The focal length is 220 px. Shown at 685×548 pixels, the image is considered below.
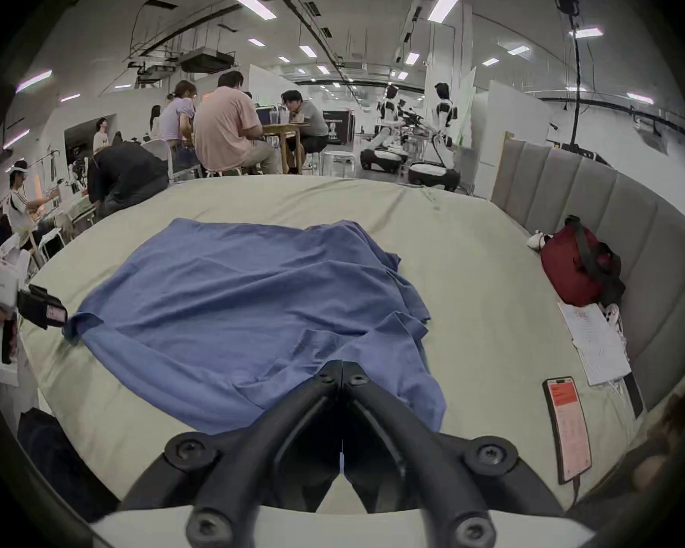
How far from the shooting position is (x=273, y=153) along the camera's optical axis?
66.36 inches

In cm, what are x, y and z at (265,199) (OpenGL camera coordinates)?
(-25.4, 24.3, -65.4)

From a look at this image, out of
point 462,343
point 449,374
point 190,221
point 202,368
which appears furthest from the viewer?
point 190,221

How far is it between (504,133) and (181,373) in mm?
1322

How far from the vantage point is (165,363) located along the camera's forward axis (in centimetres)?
18.9

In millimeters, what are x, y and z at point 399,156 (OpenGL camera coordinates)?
(982, 2020, -3288)

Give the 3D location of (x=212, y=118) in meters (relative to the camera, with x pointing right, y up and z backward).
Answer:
(-0.887, 1.040, -1.033)

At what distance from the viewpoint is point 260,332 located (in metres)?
0.253

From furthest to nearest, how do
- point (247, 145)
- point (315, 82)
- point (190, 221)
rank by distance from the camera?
point (315, 82) → point (247, 145) → point (190, 221)

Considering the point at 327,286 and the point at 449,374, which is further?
the point at 327,286

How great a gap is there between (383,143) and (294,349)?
398.2 centimetres

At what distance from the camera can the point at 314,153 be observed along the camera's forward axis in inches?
98.40

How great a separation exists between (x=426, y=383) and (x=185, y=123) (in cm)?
205.7

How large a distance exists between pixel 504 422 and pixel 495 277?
1.000 feet

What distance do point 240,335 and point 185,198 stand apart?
2.558 ft

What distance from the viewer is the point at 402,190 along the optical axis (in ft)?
2.699

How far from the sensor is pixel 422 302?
0.303 m

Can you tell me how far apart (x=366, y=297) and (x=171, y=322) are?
281 mm

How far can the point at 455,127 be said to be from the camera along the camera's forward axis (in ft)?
7.644

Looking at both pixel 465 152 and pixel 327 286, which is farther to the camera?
pixel 465 152

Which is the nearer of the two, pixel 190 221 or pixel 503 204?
pixel 190 221

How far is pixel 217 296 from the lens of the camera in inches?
10.96

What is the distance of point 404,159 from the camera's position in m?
3.418
